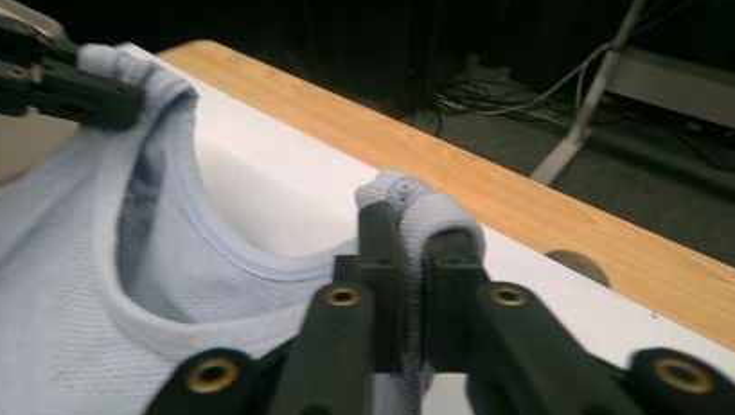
Q1. distance from camera to pixel (x=511, y=306)?
A1. Roughly 2.6 inches

Q2. distance from camera to pixel (x=432, y=324)?
A2. Roughly 3.1 inches

Q3. distance from camera to pixel (x=85, y=277)?
A3. Roughly 7.4 inches

Q4. distance from camera to pixel (x=417, y=342)?
A4. Roughly 3.4 inches

Q5. distance from camera to pixel (x=151, y=211)?
A5. Roughly 7.9 inches

Q6. distance from camera to pixel (x=690, y=79)?
A6. Roughly 46.4 inches

